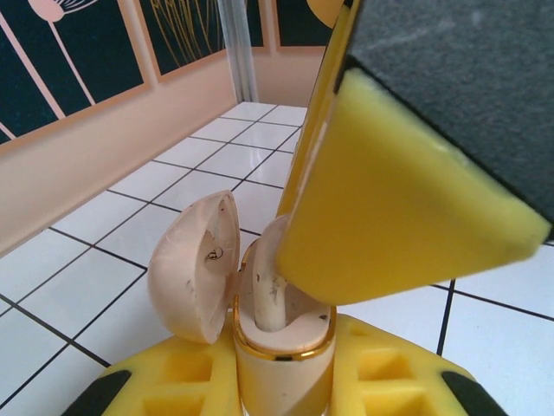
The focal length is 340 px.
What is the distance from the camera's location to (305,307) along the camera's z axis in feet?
0.231

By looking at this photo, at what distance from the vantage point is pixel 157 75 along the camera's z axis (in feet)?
2.081

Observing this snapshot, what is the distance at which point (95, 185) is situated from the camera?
568 millimetres

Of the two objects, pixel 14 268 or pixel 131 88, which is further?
pixel 131 88

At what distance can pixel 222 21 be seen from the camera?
2.454 feet

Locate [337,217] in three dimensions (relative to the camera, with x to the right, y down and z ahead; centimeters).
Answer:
(0.9, 0.1, 5.1)

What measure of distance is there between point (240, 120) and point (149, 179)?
0.247 m

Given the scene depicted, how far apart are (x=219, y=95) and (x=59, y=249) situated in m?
0.504

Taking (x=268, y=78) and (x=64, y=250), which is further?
(x=268, y=78)

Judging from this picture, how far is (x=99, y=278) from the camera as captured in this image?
1.255 ft

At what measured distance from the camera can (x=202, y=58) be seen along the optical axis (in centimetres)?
72.5

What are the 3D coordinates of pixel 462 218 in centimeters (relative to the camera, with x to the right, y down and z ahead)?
(2.3, 0.1, 4.3)

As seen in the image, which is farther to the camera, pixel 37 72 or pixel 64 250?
pixel 37 72

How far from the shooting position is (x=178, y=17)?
0.646 m

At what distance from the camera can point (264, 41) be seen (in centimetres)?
76.7

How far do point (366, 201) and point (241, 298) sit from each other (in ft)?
0.127

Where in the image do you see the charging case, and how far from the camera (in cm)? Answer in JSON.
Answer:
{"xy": [270, 383], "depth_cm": 6.4}

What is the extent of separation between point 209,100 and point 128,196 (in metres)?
0.347
